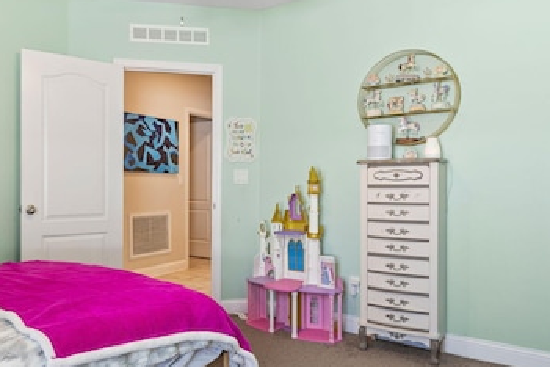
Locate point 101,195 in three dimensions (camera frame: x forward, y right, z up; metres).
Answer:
(3.42, -1.37, -0.09)

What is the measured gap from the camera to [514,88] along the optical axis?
3030 mm

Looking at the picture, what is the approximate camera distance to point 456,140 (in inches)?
125

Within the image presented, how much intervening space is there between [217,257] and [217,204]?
18.3 inches

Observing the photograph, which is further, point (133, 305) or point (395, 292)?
point (395, 292)

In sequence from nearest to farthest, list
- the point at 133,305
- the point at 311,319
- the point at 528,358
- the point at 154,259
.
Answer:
the point at 133,305, the point at 528,358, the point at 311,319, the point at 154,259

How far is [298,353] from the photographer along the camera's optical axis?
9.88ft

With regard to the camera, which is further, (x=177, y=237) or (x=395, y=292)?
(x=177, y=237)

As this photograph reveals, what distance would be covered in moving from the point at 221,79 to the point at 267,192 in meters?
1.05

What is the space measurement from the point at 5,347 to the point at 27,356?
0.22ft

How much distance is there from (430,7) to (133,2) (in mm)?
2249

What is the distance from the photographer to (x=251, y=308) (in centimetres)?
369

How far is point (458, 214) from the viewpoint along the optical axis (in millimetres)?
3186

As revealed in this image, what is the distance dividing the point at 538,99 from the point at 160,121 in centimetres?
380

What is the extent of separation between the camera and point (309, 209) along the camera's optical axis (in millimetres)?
3558

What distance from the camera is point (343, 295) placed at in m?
3.59

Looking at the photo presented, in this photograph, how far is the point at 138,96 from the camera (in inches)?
201

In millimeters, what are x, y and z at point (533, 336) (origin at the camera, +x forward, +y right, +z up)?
(2948, 1519, -917)

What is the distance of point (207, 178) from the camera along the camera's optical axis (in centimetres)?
672

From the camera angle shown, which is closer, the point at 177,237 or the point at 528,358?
the point at 528,358

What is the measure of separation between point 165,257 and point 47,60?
119 inches

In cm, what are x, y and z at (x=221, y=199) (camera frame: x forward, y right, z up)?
(392, -48, -15)

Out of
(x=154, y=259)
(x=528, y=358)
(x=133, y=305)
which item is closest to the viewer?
(x=133, y=305)
